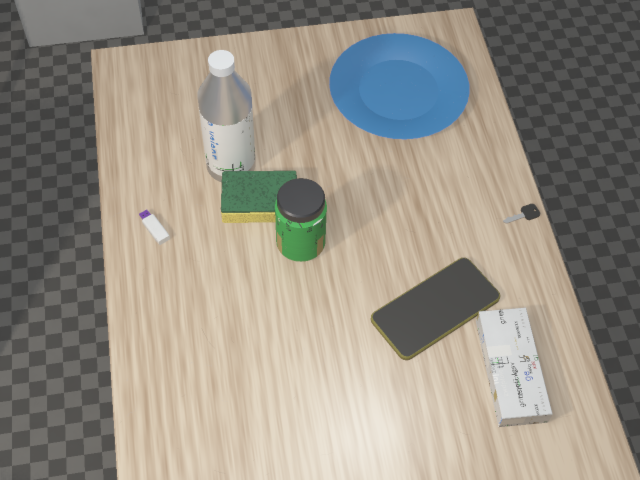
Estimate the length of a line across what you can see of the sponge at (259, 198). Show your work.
Actual size: about 6.7 cm
Edge pixels: (259, 171), (259, 222)
Size in pixels = 222 - 171 = 51 px
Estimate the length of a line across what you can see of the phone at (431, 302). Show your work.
Actual size: about 7.4 cm
Edge pixels: (419, 283), (451, 332)
Size in pixels = sqrt((451 - 419)^2 + (332 - 283)^2) = 59 px
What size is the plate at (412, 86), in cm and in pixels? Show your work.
Actual size: about 19.3 cm
Edge pixels: (329, 86), (468, 86)
Size in pixels = 468 - 329 = 139 px
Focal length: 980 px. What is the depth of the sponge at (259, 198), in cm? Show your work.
Distance from the camera = focal length * actual size / size in pixels = 980 * 6.7 / 51 = 128.7 cm
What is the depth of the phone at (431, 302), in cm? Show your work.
Distance from the camera = focal length * actual size / size in pixels = 980 * 7.4 / 59 = 122.9 cm
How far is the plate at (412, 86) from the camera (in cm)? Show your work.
Distance from the camera = focal length * actual size / size in pixels = 980 * 19.3 / 139 = 136.1 cm
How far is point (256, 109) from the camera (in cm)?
134.8
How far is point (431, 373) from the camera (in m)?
1.138
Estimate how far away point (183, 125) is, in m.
1.330
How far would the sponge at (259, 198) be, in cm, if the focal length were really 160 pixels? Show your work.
Distance from the camera = focal length * actual size / size in pixels = 160 * 6.7 / 51 = 21.0 cm
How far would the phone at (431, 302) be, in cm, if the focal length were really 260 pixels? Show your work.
Distance from the camera = focal length * actual size / size in pixels = 260 * 7.4 / 59 = 32.6 cm
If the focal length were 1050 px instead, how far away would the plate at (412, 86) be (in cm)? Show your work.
Distance from the camera = focal length * actual size / size in pixels = 1050 * 19.3 / 139 = 145.8 cm
